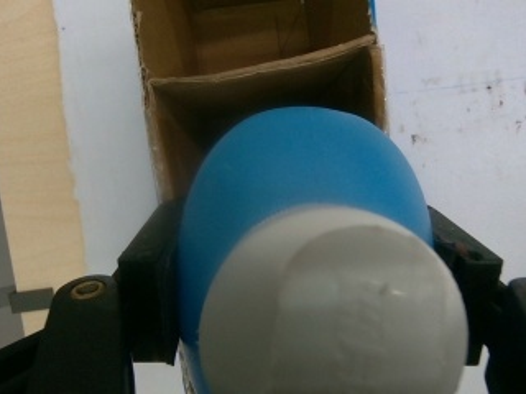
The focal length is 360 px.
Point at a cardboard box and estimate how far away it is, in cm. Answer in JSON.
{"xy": [242, 56], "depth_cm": 30.0}
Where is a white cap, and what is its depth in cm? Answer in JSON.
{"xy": [332, 317], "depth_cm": 5.3}
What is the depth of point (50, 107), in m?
0.330
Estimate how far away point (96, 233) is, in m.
0.329
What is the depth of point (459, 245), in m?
0.079
